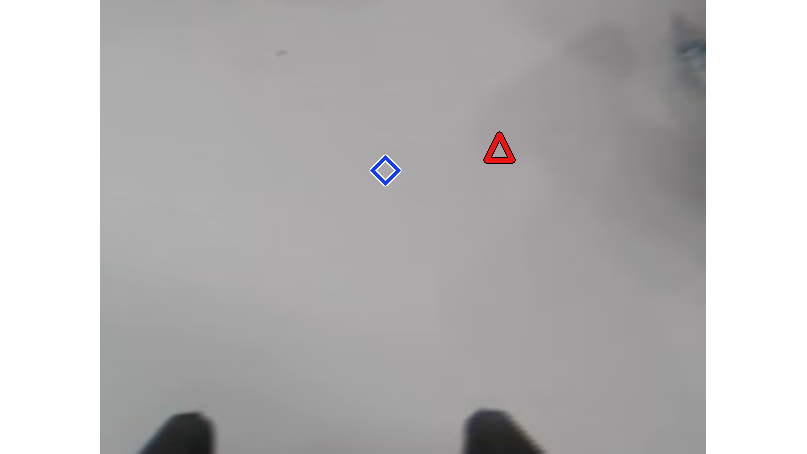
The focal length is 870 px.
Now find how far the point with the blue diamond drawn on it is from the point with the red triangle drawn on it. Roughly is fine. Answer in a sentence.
My estimate is 0.05 metres.

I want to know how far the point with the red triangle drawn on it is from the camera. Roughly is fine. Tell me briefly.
0.40 metres from the camera.

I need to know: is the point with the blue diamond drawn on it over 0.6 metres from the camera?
No

